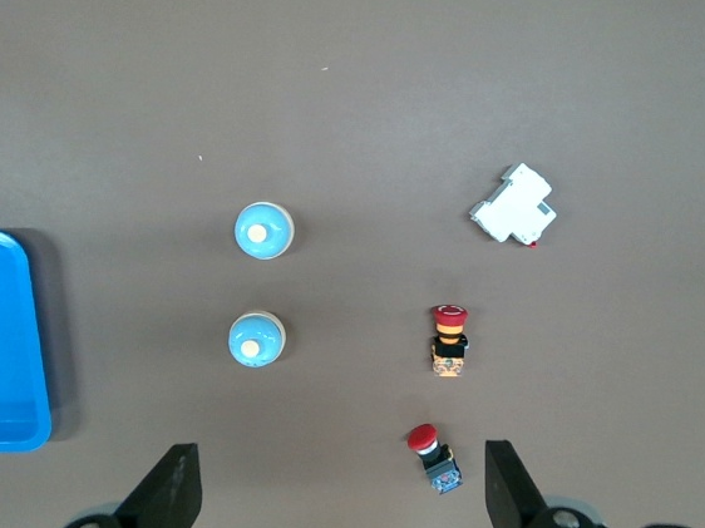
(1) Tell me the sideways offset of the light blue dome-shaped bell near 259,331 relative to the end effector. Measure in cm.
Solution: left by 11.3 cm
(2) please estimate depth for the light blue dome-shaped bell near 259,331
Measure in cm.
Solution: 53.7 cm
